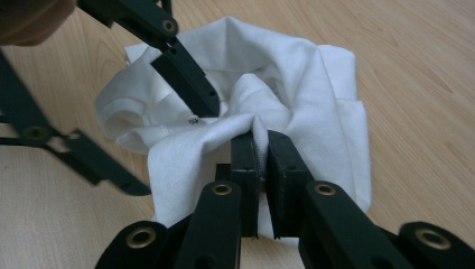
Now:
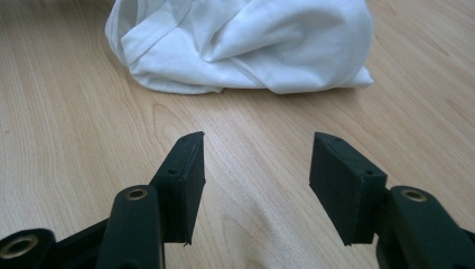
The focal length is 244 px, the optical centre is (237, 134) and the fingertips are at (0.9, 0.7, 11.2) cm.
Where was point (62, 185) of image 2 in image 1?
[50, 223]
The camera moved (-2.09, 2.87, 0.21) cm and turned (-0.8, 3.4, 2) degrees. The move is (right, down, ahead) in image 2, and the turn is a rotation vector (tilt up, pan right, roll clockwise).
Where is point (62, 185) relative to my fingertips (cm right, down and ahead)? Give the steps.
Same point in image 1: (50, 223)
Lens distortion: small
Without the rotation = (50, 223) rotated by (0.8, -3.4, -2) degrees = (30, 230)
Parallax in y = 230 - 185 = 45 px
Pixels from centre = 230 - 134 = 96 px
Depth = (focal length × move down - pixels from centre × move ahead) / parallax = (244 × 2.87 - 96 × 0.21) / 45 = (700.28 - 20.16) / 45 = 680.12 / 45 = 15.1 cm
Right of the camera = (x - centre x) × depth / focal length = (62 - 237) × 15.1 / 244 = -10.8 cm
Down from the camera = (y - centre y) × depth / focal length = (185 - 134) × 15.1 / 244 = 3.2 cm
From the fingertips = (right, down, depth) - fingertips = (-10.8, 3.2, 15.1) - (0.9, 0.7, 11.2) = (-11.7, 2.5, 3.9) cm
Is that point where the fingertips would close? no
